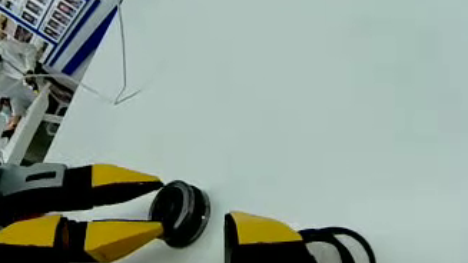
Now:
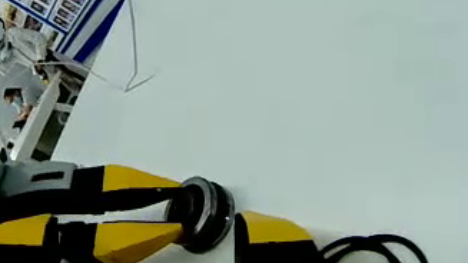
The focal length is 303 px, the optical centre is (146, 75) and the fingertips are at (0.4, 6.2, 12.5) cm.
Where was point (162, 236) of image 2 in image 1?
[146, 233]
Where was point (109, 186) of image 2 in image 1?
[97, 182]
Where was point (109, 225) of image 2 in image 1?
[98, 223]
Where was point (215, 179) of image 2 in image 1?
[193, 183]
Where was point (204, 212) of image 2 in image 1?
[183, 211]
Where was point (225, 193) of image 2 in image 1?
[202, 195]
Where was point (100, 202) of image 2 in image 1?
[89, 197]
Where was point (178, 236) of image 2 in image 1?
[160, 232]
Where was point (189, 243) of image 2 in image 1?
[169, 238]
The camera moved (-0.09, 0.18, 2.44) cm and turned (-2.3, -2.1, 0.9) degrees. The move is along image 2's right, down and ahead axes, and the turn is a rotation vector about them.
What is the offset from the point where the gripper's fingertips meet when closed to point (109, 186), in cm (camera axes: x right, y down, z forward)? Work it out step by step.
Same point in image 1: (97, 182)
Lens distortion: too large to triangulate
Estimated depth ≈ 17.0 cm
Right of the camera ≈ -2.2 cm
Down from the camera ≈ 6.6 cm
Offset = (right, down, depth) - fingertips = (-2.2, 6.6, 17.0) - (0.4, 6.2, 12.5) = (-2.6, 0.4, 4.5) cm
Is that point where the fingertips would close? no
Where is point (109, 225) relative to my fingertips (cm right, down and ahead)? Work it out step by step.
Same point in image 1: (98, 223)
Lens distortion: large, but it has little effect on this depth
Corrected for the turn = (98, 223) rotated by (2.3, 2.1, -0.9) degrees = (112, 208)
Shift in y = 208 - 225 = -17 px
Pixels from centre = 208 - 75 = 133 px
Depth = (focal length × move down - pixels from centre × move ahead) / shift = (303 × 0.18 - 133 × 2.44) / (-17) = (54.54 - 324.52) / (-17) = -269.98 / (-17) = 15.9 cm
Right of the camera ≈ -2.1 cm
Down from the camera ≈ 8.7 cm
Offset = (right, down, depth) - fingertips = (-2.1, 8.7, 15.9) - (0.4, 6.2, 12.5) = (-2.5, 2.5, 3.4) cm
Is that point where the fingertips would close? no
